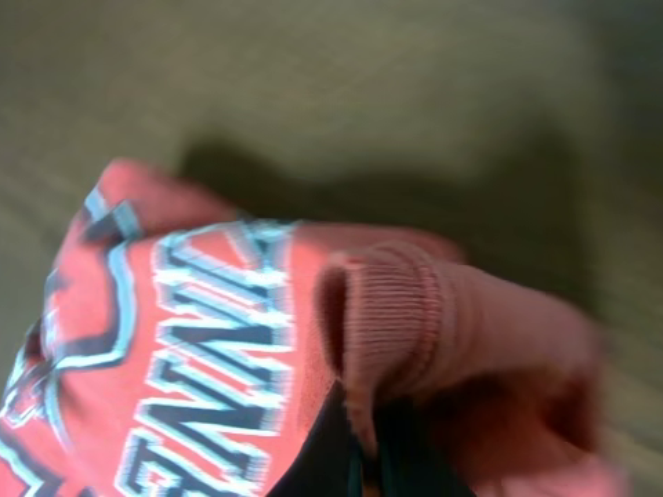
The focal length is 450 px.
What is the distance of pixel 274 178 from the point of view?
222 mm

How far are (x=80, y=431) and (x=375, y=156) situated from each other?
162mm

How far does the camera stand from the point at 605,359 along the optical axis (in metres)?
0.189

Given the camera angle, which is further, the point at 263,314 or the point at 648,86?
the point at 648,86

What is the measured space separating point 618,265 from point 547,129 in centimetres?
7.0

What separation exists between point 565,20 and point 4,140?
11.48 inches

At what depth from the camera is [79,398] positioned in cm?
16.6

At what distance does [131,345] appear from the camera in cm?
15.6

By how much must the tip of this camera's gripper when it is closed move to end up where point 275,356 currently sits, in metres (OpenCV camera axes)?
(-0.023, -0.002, 0.040)

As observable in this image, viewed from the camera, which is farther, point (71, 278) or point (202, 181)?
point (202, 181)

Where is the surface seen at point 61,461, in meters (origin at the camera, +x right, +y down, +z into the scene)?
(-0.101, 0.080, 0.175)

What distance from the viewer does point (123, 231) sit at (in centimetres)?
16.5

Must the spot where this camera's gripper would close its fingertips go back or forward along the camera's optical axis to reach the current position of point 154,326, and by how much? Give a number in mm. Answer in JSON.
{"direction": "forward", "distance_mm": 57}

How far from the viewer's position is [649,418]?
0.184 meters

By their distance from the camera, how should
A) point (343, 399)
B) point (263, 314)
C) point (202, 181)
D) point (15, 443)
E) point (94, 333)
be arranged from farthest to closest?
point (202, 181)
point (15, 443)
point (94, 333)
point (263, 314)
point (343, 399)

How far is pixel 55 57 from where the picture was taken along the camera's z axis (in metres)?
0.248

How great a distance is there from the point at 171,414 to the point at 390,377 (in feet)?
0.329

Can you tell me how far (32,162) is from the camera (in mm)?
246

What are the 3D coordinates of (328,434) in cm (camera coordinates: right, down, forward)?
(0.0, 2.8, 6.8)

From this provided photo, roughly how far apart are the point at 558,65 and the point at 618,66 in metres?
0.026

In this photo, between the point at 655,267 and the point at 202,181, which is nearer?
the point at 655,267

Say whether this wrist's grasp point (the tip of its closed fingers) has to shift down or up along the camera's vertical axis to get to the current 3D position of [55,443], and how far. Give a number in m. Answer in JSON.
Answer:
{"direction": "down", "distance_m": 0.038}

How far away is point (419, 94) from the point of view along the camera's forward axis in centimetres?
21.1

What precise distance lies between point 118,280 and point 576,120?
0.201m

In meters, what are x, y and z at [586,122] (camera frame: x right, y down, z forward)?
(0.117, -0.058, 0.196)

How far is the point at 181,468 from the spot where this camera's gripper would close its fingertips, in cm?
8.6

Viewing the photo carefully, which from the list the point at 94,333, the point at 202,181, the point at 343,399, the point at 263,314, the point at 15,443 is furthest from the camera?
the point at 202,181
